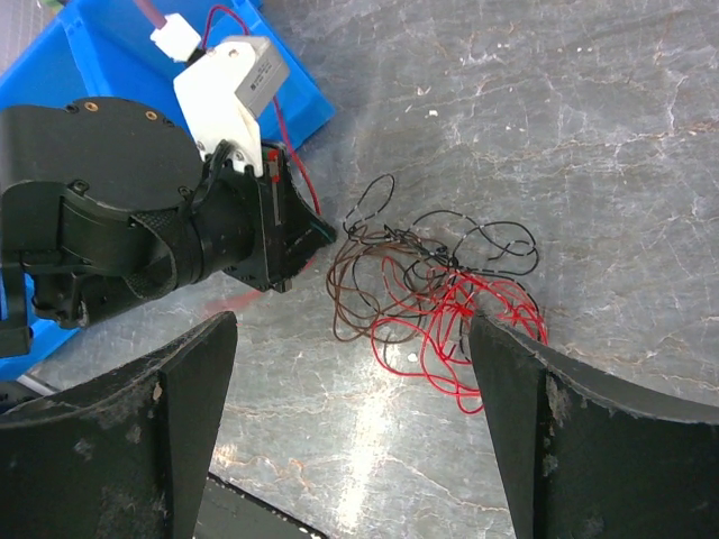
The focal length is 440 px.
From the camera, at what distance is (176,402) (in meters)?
0.101

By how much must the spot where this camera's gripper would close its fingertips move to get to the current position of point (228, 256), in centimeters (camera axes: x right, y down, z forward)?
(-7.5, -2.6, 11.4)

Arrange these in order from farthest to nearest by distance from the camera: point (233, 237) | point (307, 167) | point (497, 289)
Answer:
point (307, 167), point (497, 289), point (233, 237)

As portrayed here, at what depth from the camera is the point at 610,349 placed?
286 millimetres

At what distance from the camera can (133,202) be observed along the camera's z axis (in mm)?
158

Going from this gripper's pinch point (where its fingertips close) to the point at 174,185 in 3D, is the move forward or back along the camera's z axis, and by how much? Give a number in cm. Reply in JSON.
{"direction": "forward", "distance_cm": 2.1}

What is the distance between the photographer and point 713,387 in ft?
0.858

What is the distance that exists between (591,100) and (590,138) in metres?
0.030

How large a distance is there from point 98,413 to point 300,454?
31.2 centimetres

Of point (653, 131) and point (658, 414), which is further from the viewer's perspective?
point (653, 131)

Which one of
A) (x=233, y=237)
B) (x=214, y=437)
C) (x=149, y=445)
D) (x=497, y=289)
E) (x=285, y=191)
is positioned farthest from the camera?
(x=497, y=289)

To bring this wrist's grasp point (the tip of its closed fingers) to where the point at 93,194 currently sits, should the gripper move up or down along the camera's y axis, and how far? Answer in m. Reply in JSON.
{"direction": "up", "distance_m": 0.045}

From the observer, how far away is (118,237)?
0.171m

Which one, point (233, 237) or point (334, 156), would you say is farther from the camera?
point (334, 156)

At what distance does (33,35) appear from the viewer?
0.640 meters

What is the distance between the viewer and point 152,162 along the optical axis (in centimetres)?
16.8

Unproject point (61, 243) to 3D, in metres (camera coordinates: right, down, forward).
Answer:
(-0.122, -0.011, 0.178)

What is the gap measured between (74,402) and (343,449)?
0.962ft

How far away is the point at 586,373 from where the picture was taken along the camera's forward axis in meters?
0.092

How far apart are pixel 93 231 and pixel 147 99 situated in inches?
11.99

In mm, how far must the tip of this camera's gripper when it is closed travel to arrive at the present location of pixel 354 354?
212

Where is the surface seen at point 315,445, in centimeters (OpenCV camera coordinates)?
(-3.4, 14.1, 35.4)

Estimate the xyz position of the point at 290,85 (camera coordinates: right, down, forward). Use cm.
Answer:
(-5.3, -14.4, 34.2)

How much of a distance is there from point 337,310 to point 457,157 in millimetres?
158

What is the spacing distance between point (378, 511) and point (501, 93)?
1.104 feet

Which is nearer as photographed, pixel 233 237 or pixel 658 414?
pixel 658 414

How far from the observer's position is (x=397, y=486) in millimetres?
322
